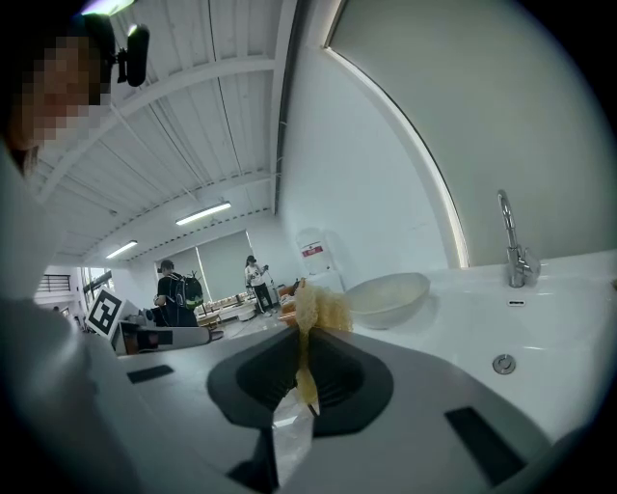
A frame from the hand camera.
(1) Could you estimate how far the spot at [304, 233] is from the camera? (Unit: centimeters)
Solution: 141.6 cm.
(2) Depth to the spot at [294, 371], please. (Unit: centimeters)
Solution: 9.6 cm or so.
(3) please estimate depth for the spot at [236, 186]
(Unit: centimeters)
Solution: Maybe 249.3 cm.
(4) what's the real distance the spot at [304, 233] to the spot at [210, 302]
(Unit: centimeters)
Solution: My estimate is 389.9 cm.
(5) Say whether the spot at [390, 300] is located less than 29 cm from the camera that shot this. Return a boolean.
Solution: False
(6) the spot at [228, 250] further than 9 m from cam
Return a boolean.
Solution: False
